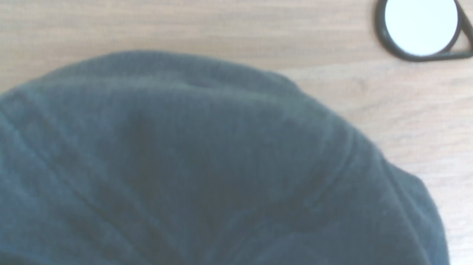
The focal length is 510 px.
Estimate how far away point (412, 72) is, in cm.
20.2
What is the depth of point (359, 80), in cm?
19.7
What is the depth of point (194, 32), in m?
0.185
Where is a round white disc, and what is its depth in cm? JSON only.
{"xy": [421, 12], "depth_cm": 19.8}
